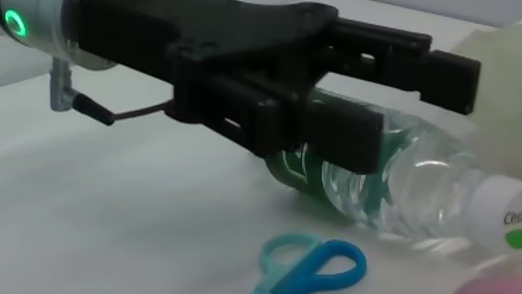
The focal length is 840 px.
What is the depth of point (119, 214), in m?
0.514
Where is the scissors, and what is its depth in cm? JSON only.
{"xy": [288, 283], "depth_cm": 39.1}
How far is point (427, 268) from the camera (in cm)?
39.5
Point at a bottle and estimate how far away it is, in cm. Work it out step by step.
Pixel: (431, 189)
Edges: (385, 231), (436, 128)
Apparent size = sqrt((436 - 385)^2 + (231 - 128)^2) = 115 px
Real size ≈ 5.6 cm
Depth = focal length * real size / apparent size = 840 * 5.6 / 115 = 40.9 cm
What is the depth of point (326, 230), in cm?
44.6
